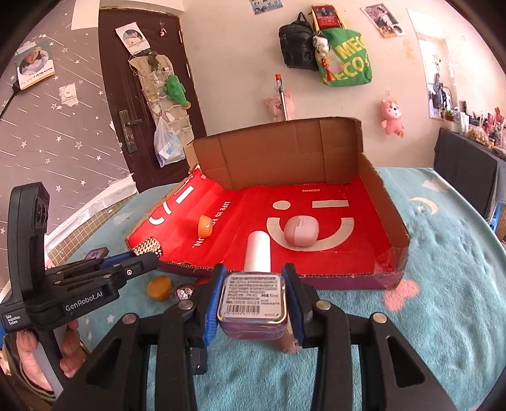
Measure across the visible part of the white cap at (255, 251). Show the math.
Actual span ~ 1.6 cm
Edges: (246, 251), (270, 251)
Apparent span = 270 - 246 = 24 px
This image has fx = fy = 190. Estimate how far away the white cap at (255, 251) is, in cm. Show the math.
Depth = focal length * actual span / apparent span = 190 * 1.6 / 24 = 12.7 cm
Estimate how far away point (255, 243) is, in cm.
13.2
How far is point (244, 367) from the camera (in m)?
0.136
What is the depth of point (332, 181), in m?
0.366
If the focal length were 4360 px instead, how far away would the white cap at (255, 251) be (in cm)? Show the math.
Depth = focal length * actual span / apparent span = 4360 * 1.6 / 24 = 290.7 cm
